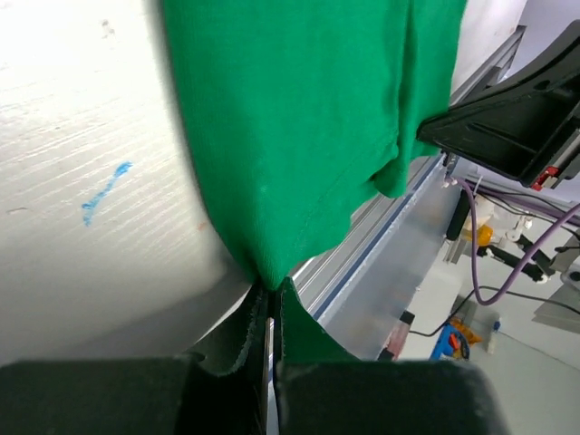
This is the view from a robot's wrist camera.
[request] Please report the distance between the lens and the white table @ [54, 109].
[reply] 64 mm.
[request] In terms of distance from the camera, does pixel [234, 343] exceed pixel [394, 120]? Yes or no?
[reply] No.
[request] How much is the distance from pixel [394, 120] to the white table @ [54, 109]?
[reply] 162 mm.
